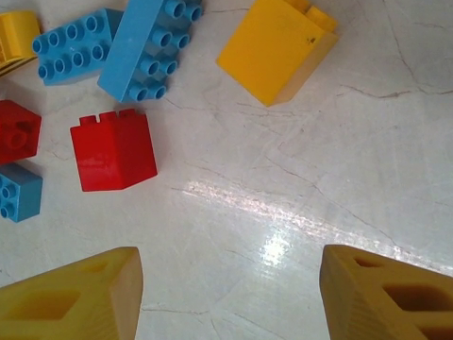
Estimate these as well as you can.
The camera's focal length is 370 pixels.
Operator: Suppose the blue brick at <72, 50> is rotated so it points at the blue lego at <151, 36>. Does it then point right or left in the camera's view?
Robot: right
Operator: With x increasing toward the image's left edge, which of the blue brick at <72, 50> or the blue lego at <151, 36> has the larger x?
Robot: the blue brick
